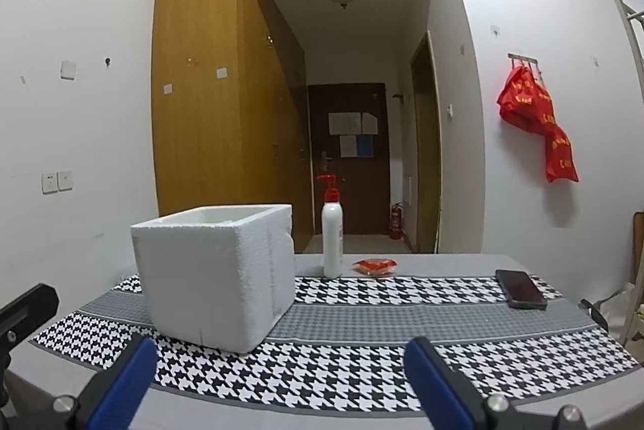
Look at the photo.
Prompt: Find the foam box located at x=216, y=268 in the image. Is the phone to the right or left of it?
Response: right

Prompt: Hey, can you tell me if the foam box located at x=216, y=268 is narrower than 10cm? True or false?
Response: false

